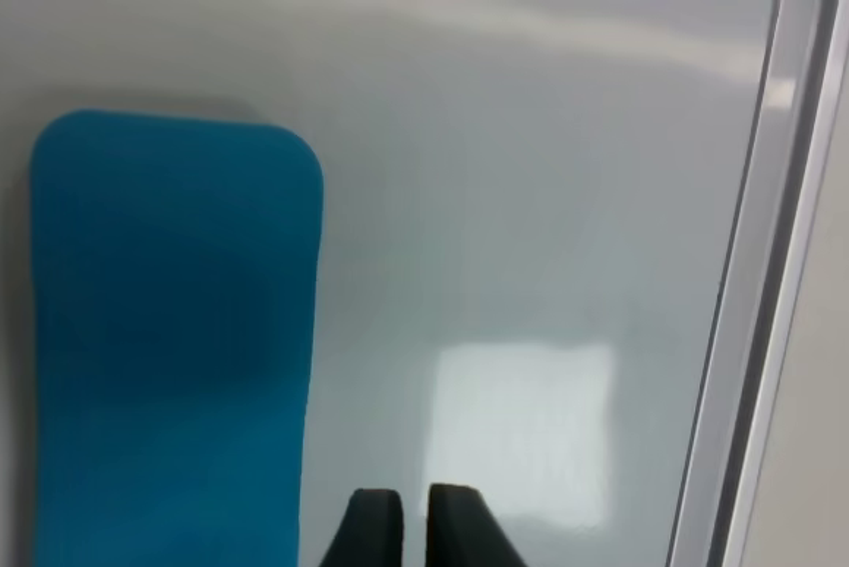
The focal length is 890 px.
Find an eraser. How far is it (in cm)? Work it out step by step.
Pixel: (167, 397)
Endpoints: (37, 407), (305, 407)
Size in pixels = 305 - 37 = 268 px
True size ≈ 5.1 cm
Depth = focal length × true size / size in pixels = 890 × 5.1 / 268 = 16.9 cm
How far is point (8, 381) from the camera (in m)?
0.187
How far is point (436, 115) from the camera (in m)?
0.195
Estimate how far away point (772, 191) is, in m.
0.219
